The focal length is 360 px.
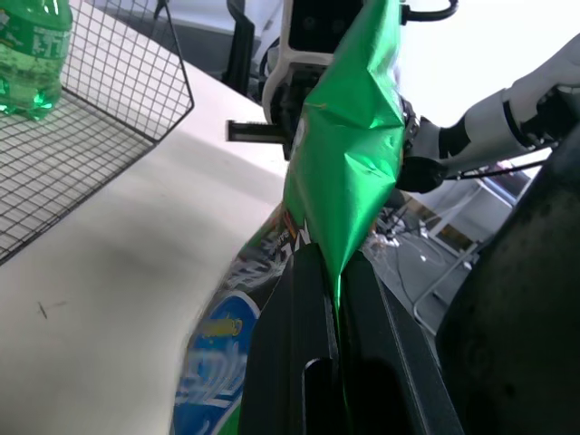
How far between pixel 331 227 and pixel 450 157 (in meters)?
0.365

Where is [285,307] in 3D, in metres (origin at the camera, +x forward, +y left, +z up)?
(0.069, 0.001, -0.017)

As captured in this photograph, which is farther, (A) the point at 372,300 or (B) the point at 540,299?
(B) the point at 540,299

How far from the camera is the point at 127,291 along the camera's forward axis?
0.276 meters

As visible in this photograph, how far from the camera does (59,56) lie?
0.330 meters

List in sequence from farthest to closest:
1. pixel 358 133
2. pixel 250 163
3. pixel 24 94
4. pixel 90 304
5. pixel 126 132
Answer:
1. pixel 250 163
2. pixel 126 132
3. pixel 24 94
4. pixel 90 304
5. pixel 358 133

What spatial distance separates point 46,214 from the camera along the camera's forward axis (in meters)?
0.288

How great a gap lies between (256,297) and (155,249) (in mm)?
227

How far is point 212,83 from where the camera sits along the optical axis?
73.0 centimetres

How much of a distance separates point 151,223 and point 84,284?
0.095 m

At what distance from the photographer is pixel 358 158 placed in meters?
0.088

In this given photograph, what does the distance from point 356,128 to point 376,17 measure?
35 millimetres

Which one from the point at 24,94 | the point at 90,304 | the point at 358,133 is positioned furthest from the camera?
the point at 24,94

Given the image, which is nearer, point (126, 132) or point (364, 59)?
point (364, 59)

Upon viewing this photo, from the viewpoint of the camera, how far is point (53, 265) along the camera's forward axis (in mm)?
259

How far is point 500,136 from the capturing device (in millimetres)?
349

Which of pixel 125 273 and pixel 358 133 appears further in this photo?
pixel 125 273

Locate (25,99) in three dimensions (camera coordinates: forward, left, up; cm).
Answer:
(34.1, 25.3, 11.6)

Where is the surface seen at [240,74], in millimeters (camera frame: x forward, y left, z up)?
(978, 132, 397)

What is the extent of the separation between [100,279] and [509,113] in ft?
1.287

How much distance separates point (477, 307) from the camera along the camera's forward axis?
0.255 metres

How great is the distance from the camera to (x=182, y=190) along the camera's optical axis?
0.408 metres

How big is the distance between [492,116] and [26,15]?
0.432 metres
